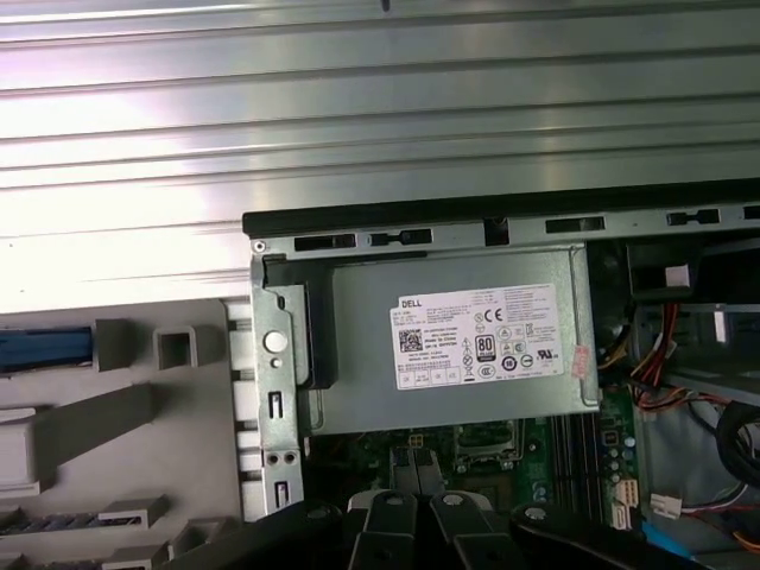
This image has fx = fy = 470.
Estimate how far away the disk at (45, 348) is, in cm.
29.2
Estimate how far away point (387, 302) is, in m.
0.216
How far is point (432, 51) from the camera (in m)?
0.384
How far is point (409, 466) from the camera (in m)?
0.148
